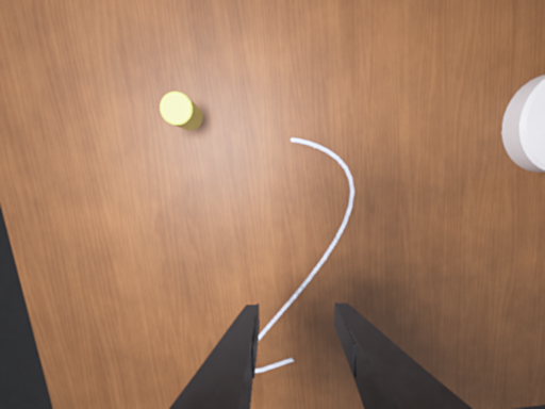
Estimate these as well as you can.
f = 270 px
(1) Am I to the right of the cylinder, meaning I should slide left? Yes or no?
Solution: Yes
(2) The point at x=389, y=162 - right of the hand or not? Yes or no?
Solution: Yes
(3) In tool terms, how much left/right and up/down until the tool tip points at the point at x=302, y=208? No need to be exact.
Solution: Right by 0.01 m / up by 0.04 m
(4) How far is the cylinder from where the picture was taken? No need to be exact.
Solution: 0.20 m
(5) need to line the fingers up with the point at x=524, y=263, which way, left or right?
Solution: Right
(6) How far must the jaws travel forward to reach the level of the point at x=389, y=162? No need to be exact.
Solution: 0.12 m
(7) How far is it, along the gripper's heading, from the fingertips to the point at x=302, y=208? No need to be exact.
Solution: 0.11 m
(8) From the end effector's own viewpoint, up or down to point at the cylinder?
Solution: Up
